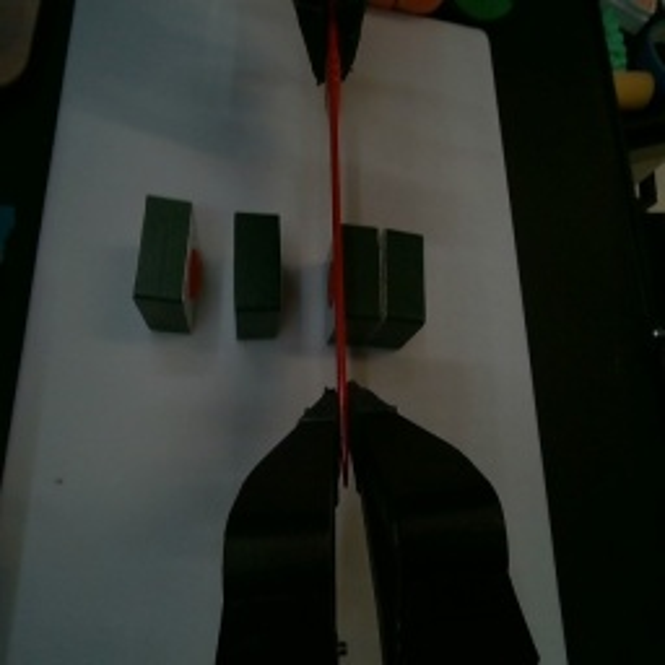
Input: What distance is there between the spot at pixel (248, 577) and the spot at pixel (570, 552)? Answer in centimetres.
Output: 16.5cm
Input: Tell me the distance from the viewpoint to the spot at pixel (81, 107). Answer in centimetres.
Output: 17.7cm
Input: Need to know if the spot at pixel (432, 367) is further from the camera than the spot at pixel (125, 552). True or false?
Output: True
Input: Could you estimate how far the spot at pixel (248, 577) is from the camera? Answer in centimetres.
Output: 7.0cm
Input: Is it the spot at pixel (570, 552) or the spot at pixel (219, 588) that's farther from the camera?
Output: The spot at pixel (570, 552)
